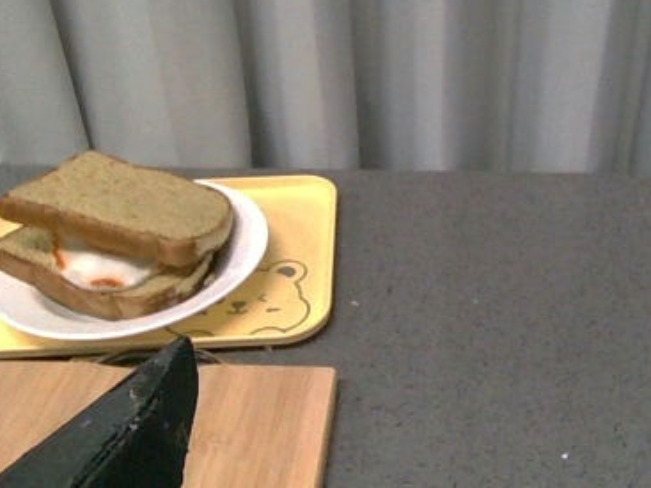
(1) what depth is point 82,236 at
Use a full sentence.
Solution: The range from the camera to point 82,236 is 50.5 centimetres.
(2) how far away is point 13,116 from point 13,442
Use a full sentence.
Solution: The direct distance between point 13,442 and point 13,116 works out to 39.7 centimetres.
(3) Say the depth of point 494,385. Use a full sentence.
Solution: In this image, the depth of point 494,385 is roughly 45.4 centimetres.
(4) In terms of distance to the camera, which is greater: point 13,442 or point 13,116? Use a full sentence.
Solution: Comparing point 13,116 and point 13,442, the more distant object is point 13,116.
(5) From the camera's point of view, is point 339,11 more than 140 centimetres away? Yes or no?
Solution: No.
